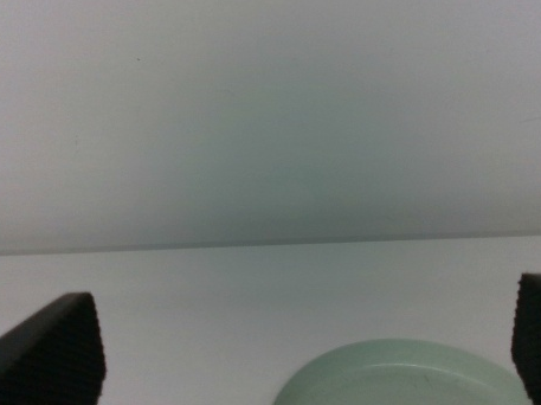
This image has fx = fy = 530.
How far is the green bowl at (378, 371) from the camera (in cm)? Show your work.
True span ≈ 15.7 cm
Edge pixels: (297, 371), (509, 371)
Span in the image = 509 − 297 = 212 px
Depth = focal length × true span ÷ span in the image = 530 × 15.7 ÷ 212 = 39.2 cm
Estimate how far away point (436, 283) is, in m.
0.534
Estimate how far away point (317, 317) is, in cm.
48.3
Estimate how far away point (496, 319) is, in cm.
47.8
